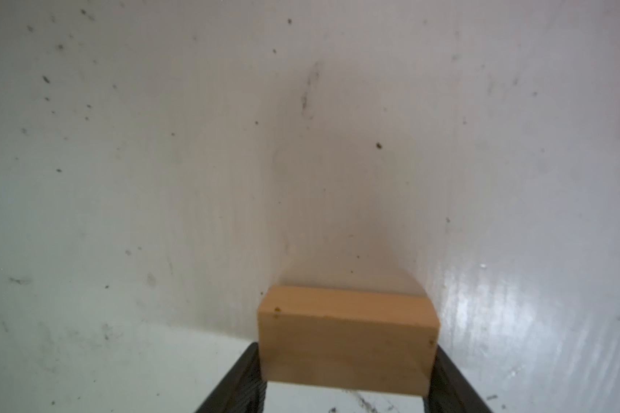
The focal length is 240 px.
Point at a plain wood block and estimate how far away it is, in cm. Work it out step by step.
Position in the image: (352, 340)
Edge pixels: (259, 331), (436, 347)
Apparent span = √((436 - 259)² + (347 - 331)²) = 178 px
True span ≈ 5.8 cm
Distance = focal length × true span / apparent span = 240 × 5.8 / 178 = 7.8 cm
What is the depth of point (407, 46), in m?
0.069
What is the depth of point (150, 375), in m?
0.114
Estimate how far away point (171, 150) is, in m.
0.085
